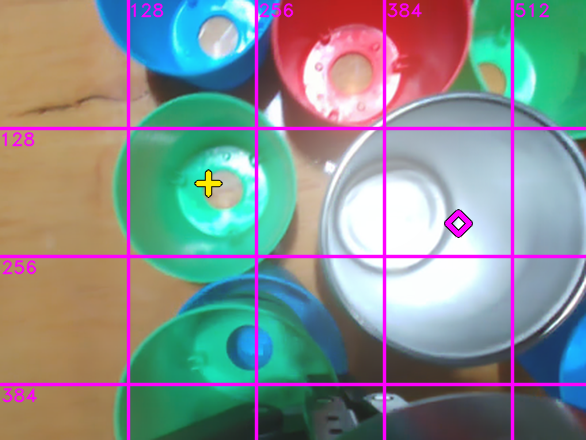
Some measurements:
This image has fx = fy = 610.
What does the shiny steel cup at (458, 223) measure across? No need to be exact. Approx. 0.09 metres.
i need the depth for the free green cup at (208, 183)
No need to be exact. Approx. 0.34 metres.
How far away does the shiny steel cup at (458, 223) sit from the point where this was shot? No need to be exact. Approx. 0.33 metres.
